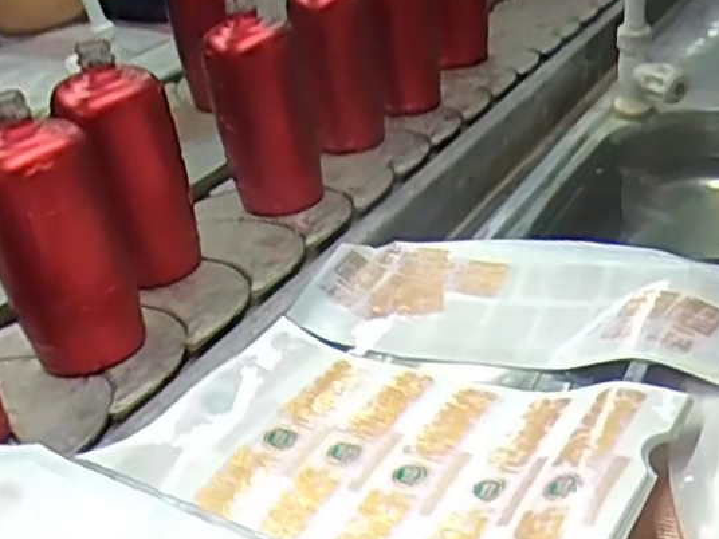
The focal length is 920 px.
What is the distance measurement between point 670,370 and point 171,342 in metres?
0.358

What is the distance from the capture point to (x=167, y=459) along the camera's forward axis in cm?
55.8

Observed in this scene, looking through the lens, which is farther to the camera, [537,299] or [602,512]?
[537,299]

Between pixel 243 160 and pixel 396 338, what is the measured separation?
28.6cm

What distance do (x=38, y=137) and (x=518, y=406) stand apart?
361 millimetres

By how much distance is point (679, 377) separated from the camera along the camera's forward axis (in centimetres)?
53.5

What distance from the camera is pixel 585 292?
641 mm

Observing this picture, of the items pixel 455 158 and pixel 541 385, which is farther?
pixel 455 158

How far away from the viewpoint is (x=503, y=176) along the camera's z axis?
1004mm

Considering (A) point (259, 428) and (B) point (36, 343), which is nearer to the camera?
(A) point (259, 428)

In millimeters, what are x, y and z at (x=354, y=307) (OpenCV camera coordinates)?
(-3, 29, 707)

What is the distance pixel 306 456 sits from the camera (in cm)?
56.6

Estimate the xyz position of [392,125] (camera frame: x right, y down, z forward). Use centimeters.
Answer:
(4.0, -17.0, 109.7)

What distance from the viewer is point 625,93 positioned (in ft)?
3.477

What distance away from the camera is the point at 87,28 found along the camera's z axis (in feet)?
4.655

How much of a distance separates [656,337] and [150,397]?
33.1cm

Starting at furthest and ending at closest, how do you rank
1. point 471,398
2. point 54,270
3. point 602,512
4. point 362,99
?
point 362,99 > point 54,270 > point 471,398 > point 602,512

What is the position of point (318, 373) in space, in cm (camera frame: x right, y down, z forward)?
(-2.8, 7.2, 64.4)

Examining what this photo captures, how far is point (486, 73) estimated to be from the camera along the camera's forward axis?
3.854 ft

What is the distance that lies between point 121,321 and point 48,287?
0.180 ft

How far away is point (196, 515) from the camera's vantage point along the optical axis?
446 mm

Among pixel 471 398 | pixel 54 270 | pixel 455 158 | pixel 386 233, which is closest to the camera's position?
pixel 471 398

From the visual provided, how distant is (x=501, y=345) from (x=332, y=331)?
0.425 feet
